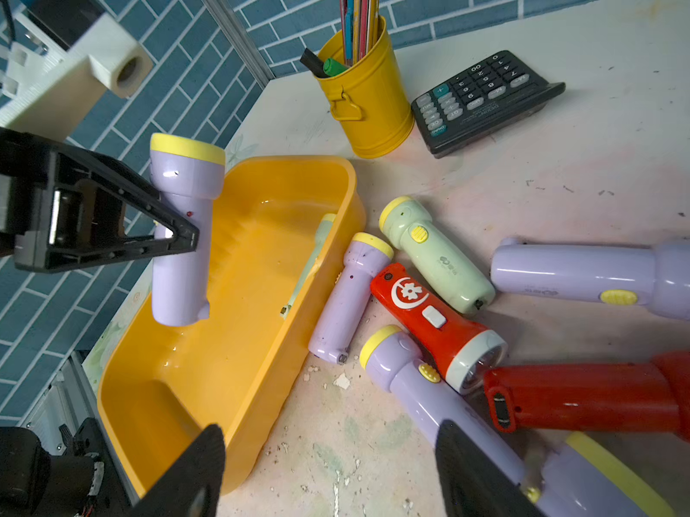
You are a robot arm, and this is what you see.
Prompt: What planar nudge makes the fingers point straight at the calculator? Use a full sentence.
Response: Lining the jaws up with the calculator requires a translation of 7.3 inches right and 4.2 inches up.

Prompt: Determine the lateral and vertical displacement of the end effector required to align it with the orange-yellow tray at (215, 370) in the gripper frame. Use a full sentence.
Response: It's 5.3 inches left and 7.3 inches down in the gripper's frame.

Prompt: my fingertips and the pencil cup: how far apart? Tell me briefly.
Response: The pencil cup lies roughly 13.1 inches from the fingertips.

